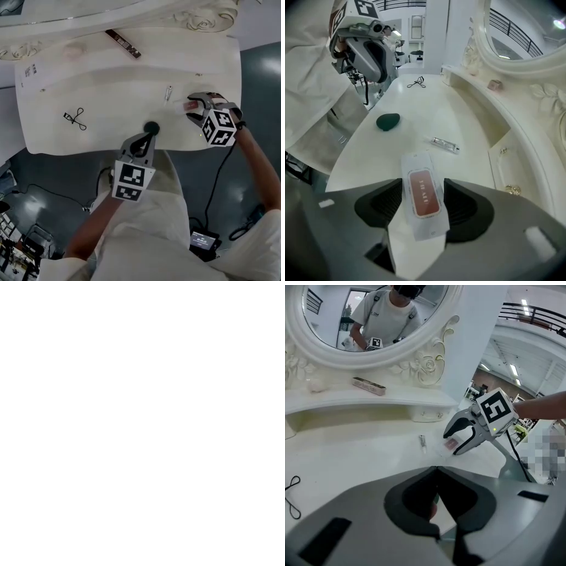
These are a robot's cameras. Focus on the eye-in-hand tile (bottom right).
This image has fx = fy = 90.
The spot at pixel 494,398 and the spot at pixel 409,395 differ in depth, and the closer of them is the spot at pixel 494,398.
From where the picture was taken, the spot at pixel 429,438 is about 28.7cm away.
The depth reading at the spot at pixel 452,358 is 35.5cm.
